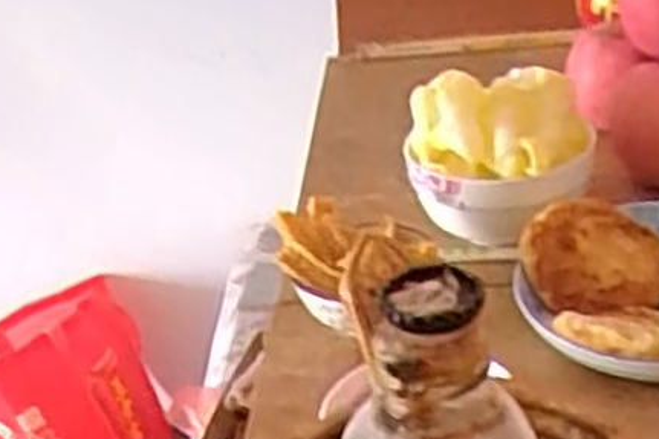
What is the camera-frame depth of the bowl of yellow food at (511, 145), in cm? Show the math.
Edge pixels: (403, 156), (594, 156)
True size across the view ~ 12.3 cm
Apparent size = 594 - 403 = 191 px
Focal length ~ 1130 px
Distance = focal length * true size / apparent size = 1130 * 12.3 / 191 = 72.8 cm
